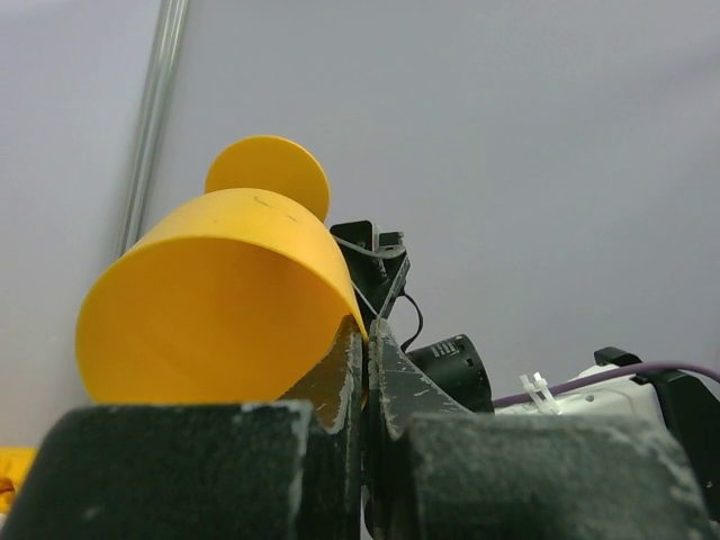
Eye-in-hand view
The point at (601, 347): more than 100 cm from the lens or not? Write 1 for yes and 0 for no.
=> 0
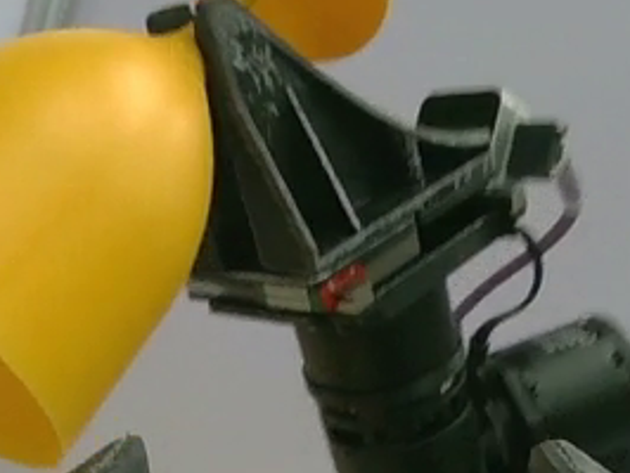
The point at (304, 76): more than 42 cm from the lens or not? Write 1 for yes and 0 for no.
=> 0
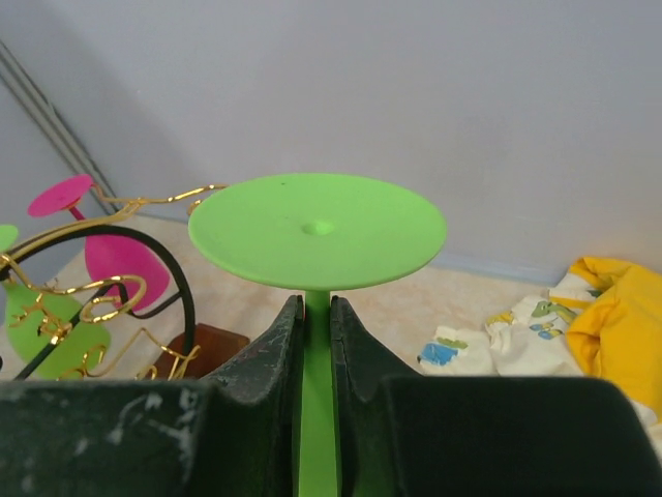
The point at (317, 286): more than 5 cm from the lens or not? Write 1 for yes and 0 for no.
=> 1
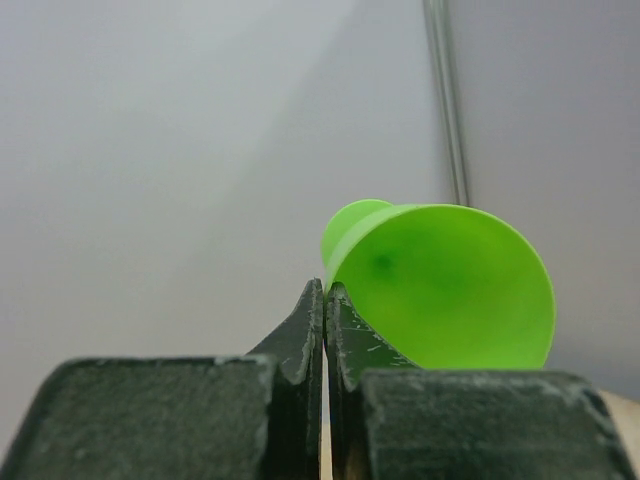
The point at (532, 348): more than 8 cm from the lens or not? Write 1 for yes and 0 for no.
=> 1
